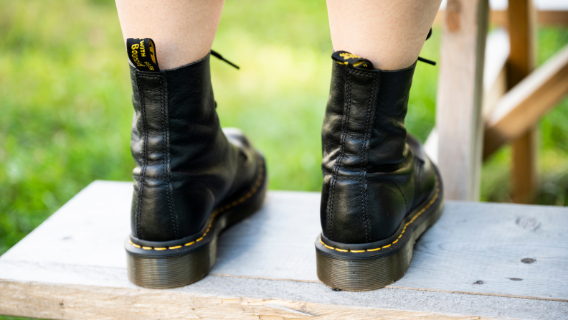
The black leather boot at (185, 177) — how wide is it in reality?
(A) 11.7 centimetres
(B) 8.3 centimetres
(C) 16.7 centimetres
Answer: (A) 11.7 centimetres
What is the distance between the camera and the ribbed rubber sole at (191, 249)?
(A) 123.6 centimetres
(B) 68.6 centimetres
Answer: (B) 68.6 centimetres
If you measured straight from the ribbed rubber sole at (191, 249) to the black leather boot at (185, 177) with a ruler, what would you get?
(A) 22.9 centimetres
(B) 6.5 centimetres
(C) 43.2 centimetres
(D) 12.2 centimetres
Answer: (B) 6.5 centimetres
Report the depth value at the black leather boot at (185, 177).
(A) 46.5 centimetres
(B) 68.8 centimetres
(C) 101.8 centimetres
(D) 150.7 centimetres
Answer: (B) 68.8 centimetres
